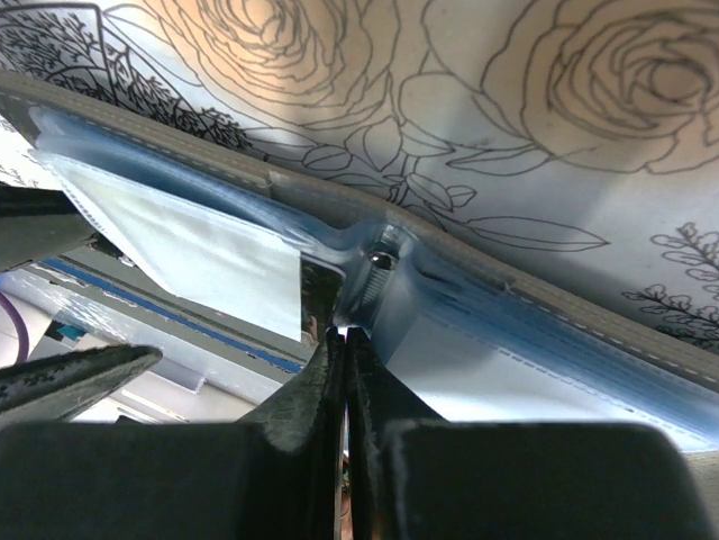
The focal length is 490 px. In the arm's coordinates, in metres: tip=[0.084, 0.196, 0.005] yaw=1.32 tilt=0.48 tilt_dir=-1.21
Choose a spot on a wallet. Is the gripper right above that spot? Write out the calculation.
Wallet: at (266, 242)
Going straight down, the gripper lands at: (350, 326)
Offset right in the image: about -0.013 m
Offset up in the image: about 0.062 m
Image right, in the arm's axes = (cos(yaw), sin(yaw)) = (cos(1.32), sin(1.32)) = (0.248, 0.969)
Image up, in the arm's axes = (-sin(yaw), cos(yaw)) = (-0.969, 0.248)
Move = offset right * image right + offset up * image up = -0.013 * (0.248, 0.969) + 0.062 * (-0.969, 0.248) = (-0.063, 0.003) m
Target = tip + move = (0.084, 0.196) + (-0.063, 0.003) = (0.021, 0.199) m
Length of the move = sqrt((-0.063)^2 + 0.003^2) = 0.063 m
Lined up (within 0.02 m)? 0.063 >= 0.02, so no
